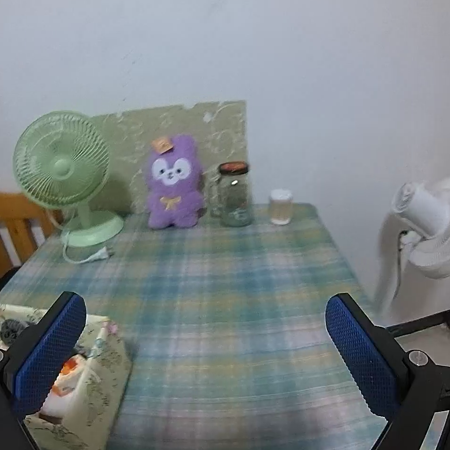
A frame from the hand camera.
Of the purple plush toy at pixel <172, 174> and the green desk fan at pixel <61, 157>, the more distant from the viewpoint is the purple plush toy.
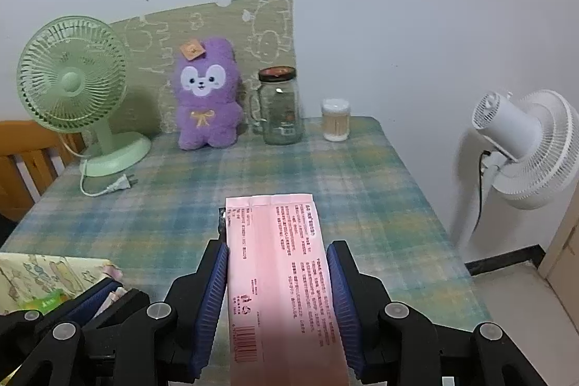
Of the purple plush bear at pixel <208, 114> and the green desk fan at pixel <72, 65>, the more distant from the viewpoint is the purple plush bear.
